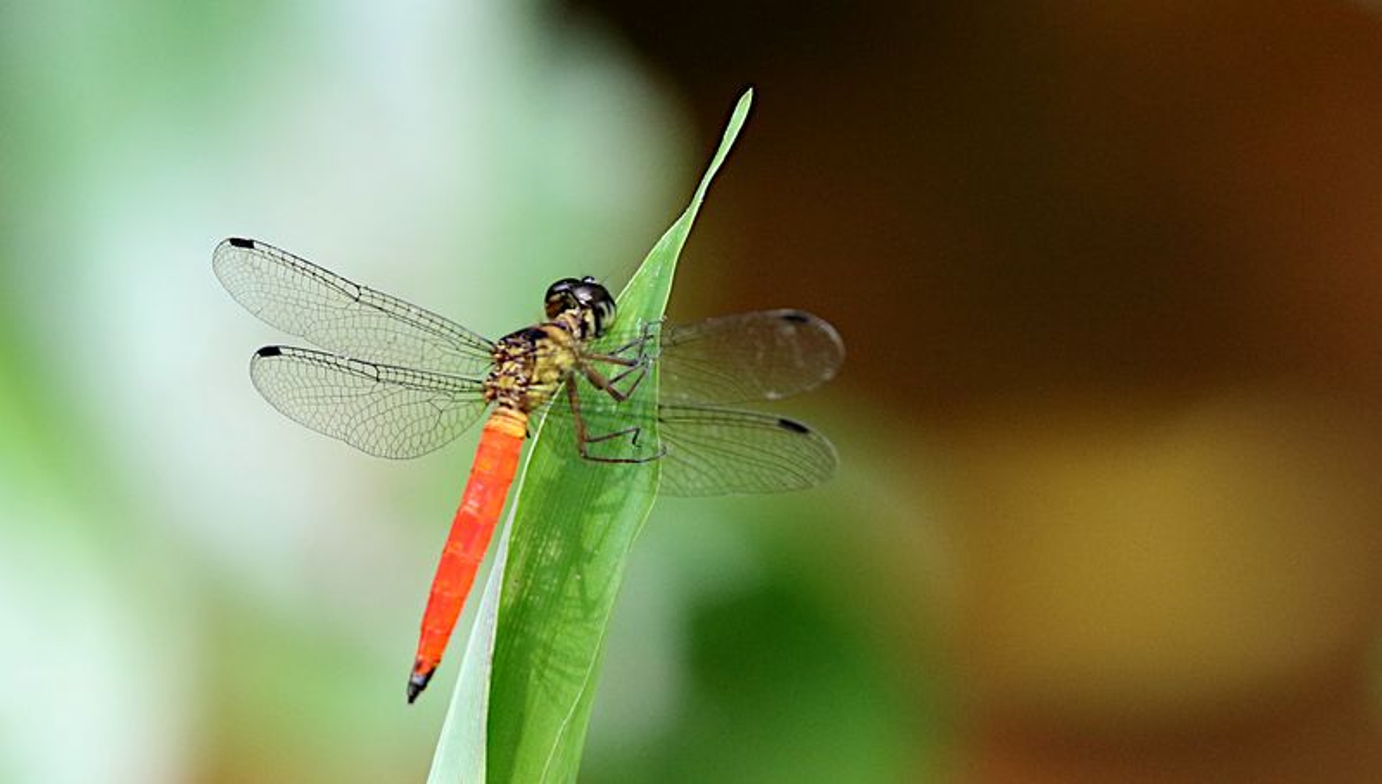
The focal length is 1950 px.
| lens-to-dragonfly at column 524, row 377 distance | 16.8 centimeters |
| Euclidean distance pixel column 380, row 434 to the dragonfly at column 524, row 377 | 1.6 centimeters |
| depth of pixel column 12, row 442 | 20.7 centimeters |
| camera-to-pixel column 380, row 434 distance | 17.5 centimeters |
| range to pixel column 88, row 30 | 21.4 centimeters |
